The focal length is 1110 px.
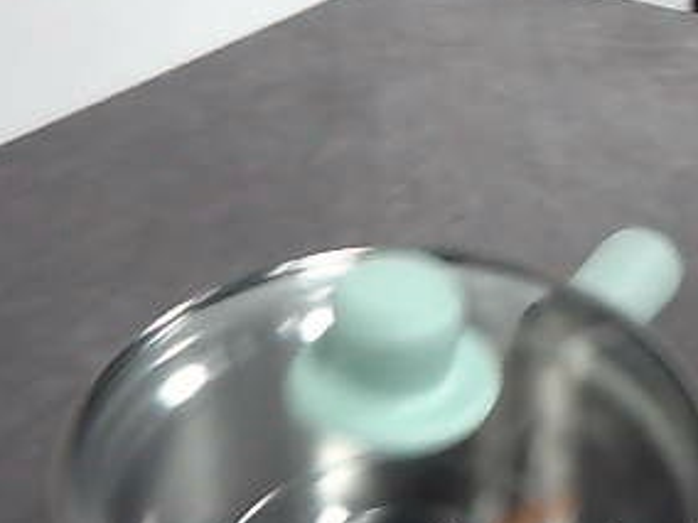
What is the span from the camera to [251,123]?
753 millimetres

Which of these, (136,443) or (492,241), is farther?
(492,241)

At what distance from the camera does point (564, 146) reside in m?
0.71

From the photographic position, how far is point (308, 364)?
10.61 inches

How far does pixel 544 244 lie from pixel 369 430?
0.38m

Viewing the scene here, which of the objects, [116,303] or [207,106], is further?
[207,106]

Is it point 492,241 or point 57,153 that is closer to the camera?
point 492,241

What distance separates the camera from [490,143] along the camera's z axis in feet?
2.37

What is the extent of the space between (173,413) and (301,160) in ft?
1.39

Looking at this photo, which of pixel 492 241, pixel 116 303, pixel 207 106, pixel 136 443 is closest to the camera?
pixel 136 443

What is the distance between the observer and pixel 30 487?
0.47m

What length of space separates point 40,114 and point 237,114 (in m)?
0.13

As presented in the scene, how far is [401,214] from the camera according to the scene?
25.58 inches

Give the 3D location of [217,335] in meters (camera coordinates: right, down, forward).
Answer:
(-0.036, 0.020, 0.308)

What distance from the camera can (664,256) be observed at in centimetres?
38.9

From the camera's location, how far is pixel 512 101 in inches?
30.33

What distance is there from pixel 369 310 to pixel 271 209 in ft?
1.35

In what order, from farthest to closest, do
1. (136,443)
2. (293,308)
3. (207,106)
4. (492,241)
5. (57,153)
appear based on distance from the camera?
(207,106), (57,153), (492,241), (293,308), (136,443)

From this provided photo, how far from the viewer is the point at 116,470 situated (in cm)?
28.0

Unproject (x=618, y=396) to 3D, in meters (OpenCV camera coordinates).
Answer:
(0.073, 0.037, 0.299)

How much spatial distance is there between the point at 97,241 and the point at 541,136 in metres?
0.29

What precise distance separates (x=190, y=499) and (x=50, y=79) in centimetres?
51.2

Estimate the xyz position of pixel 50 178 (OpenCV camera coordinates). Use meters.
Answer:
(-0.182, -0.051, 0.697)
